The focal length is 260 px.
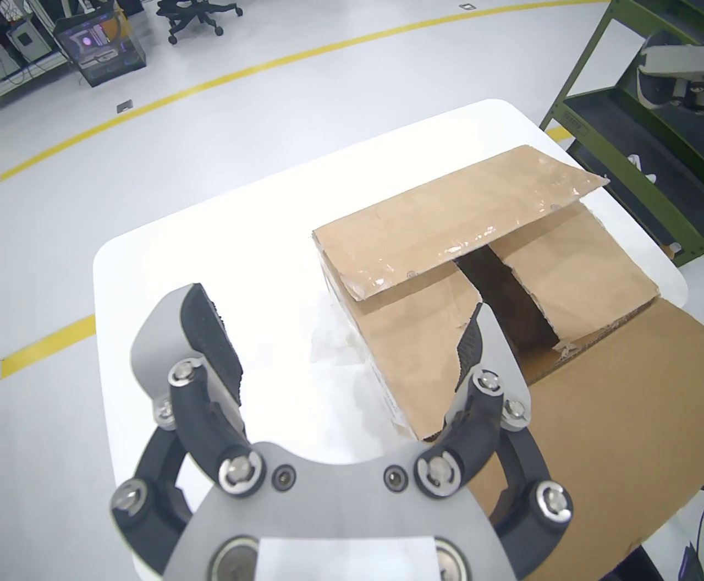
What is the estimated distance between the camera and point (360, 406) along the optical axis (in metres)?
0.377

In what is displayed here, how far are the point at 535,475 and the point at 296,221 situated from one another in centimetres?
49.2

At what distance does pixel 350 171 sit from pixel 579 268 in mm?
424

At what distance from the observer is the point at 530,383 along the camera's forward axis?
0.227 metres

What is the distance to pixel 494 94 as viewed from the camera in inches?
64.58

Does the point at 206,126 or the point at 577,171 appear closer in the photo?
the point at 577,171

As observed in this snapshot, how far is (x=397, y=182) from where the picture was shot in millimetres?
523

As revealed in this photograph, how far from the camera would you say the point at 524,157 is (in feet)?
1.047

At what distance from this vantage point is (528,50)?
73.31 inches

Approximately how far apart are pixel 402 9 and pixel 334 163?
9.123 feet

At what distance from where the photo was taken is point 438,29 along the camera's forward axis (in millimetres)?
1980

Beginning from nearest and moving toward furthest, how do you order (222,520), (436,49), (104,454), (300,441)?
(222,520) < (300,441) < (104,454) < (436,49)

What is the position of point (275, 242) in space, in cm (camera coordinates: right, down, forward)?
(-12.2, -9.3, 48.6)

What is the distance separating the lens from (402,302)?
248 millimetres

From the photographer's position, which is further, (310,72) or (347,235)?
(310,72)

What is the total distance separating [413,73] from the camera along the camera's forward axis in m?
1.737

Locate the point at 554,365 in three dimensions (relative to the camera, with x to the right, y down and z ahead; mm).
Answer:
(199, 67, 236)

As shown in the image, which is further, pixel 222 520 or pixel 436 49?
pixel 436 49

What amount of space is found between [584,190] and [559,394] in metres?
0.224

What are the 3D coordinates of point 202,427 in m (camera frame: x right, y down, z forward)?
(-0.036, 0.034, 0.066)

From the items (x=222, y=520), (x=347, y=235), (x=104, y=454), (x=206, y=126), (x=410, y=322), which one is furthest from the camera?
(x=206, y=126)

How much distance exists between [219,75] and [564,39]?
2.827 m

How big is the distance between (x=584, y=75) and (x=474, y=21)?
1016 millimetres
